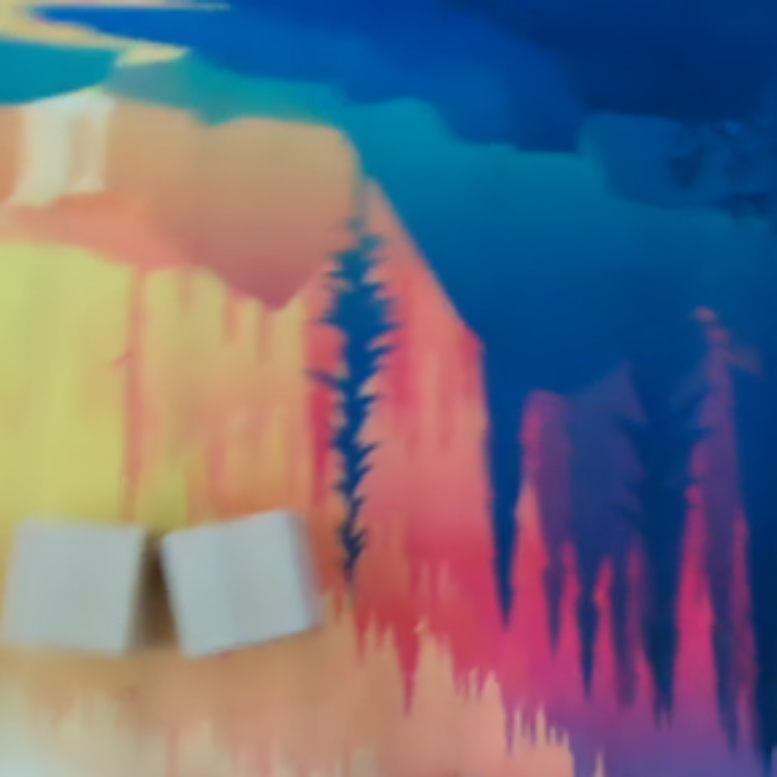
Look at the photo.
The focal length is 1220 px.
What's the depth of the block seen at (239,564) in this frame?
299 millimeters
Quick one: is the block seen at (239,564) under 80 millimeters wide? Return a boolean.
True
